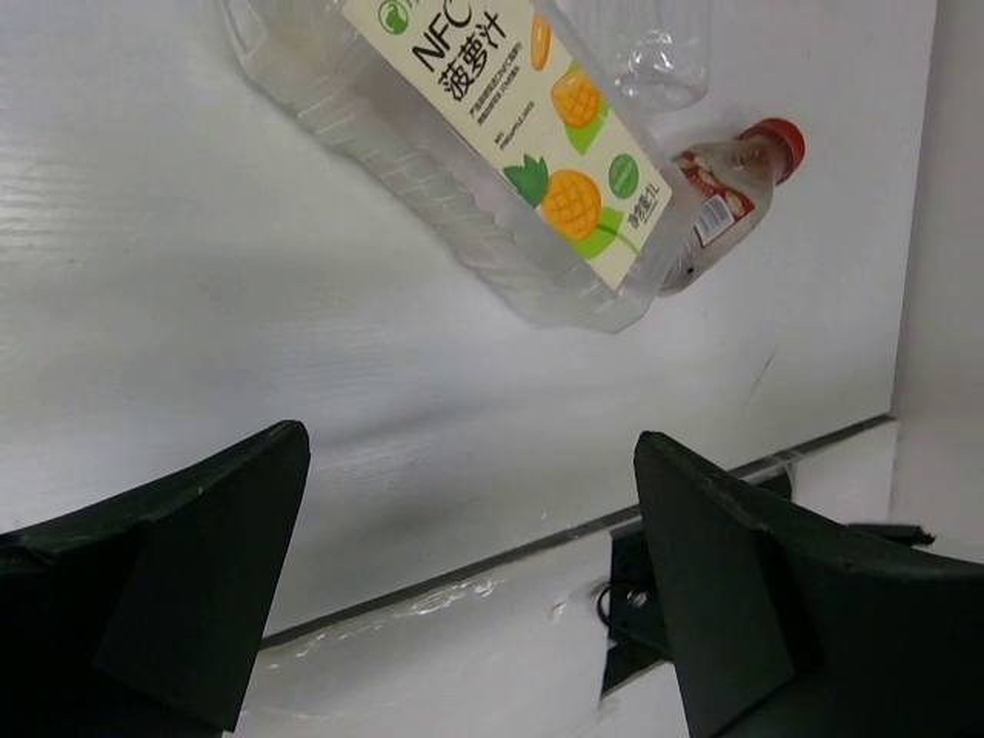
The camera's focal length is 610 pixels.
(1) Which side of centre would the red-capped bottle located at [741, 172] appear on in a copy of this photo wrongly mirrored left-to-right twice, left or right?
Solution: right
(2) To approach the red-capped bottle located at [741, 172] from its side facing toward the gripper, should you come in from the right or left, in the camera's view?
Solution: left
